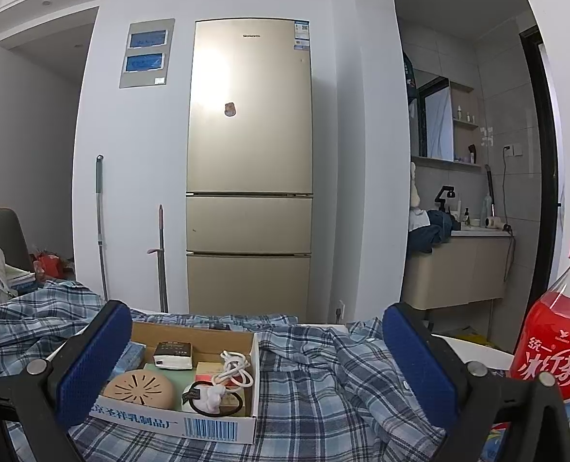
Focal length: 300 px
the depth at point [23, 61]?
A. 11.5 ft
B. 5.9 ft
C. 22.4 ft
B
Which of these two is further from the camera: point [127, 122], point [103, 423]?
A. point [103, 423]
B. point [127, 122]
B
Range to point [154, 22]?
A. 10.2 ft
B. 4.9 ft
B
Which is closer: point [89, 245], point [198, 461]?
A. point [89, 245]
B. point [198, 461]
B
Let me check the distance from point [154, 22] to point [127, 122].
A. 1.6 ft
B. 2.4 ft
B
